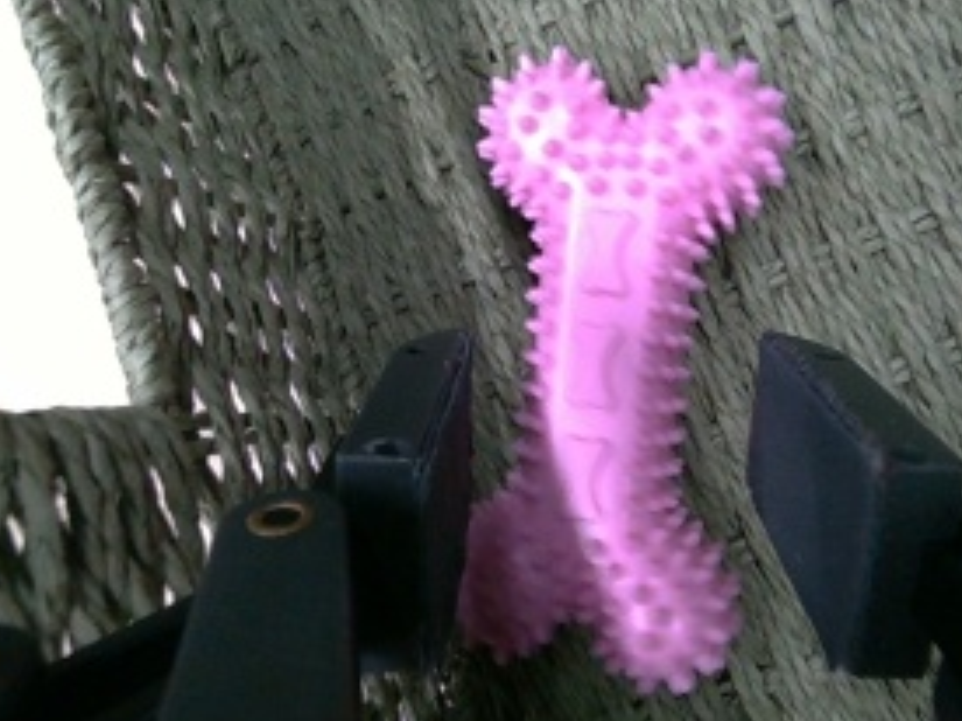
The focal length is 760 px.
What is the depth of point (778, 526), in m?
0.092
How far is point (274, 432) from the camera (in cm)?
13.6
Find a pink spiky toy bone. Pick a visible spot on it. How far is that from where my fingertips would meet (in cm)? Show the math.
Where the fingertips would meet: at (597, 376), depth ≈ 11.2 cm
Pink spiky toy bone: at (627, 183), depth ≈ 13.7 cm
Ahead = object depth − fingertip depth = 13.7 − 11.2 = 2.5 cm
Right of the fingertips ≈ 0.7 cm
Down from the fingertips ≈ -3.3 cm
Distance = √(ahead² + right² + down²) = √(2.5² + 0.7² + (-3.3)²) = 4.2 cm
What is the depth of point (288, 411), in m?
0.143
